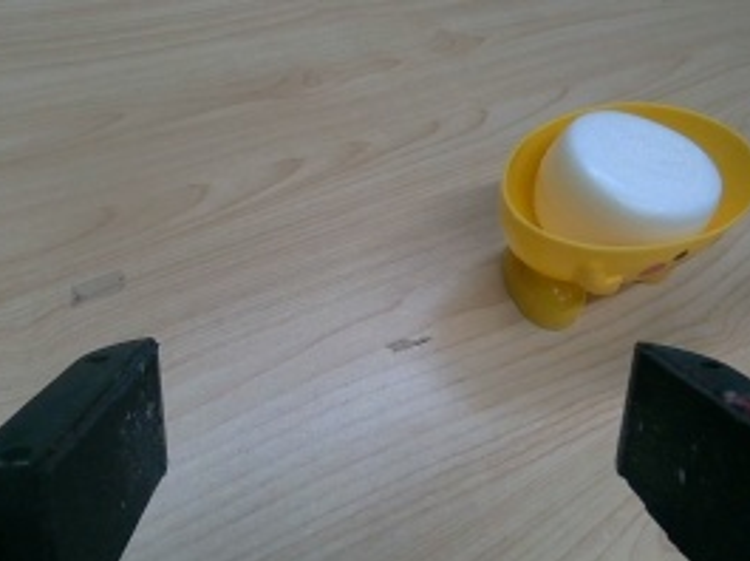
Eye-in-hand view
<question>What's the actual width across the soap at [626, 185], in inches? Return JSON.</question>
<answer>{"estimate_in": 2.6}</answer>
